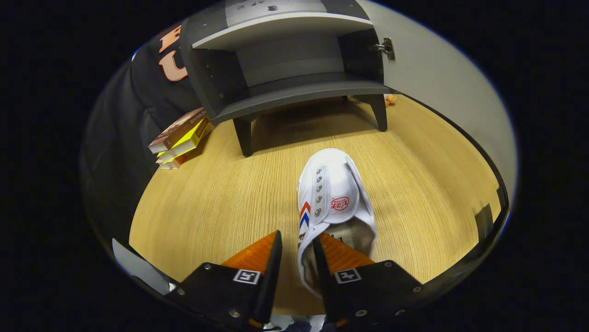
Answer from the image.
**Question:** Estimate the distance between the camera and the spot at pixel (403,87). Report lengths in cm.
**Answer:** About 16.8 centimetres

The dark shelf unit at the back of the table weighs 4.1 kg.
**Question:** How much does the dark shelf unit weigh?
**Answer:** 4.1 kg

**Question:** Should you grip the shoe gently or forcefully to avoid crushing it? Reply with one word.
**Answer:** Gently

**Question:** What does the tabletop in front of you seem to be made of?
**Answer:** Light-coloured wood

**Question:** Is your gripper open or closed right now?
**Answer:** Your gripper is open, with a gap between its two fingers.

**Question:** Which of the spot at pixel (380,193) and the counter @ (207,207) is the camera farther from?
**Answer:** The counter @ (207,207)

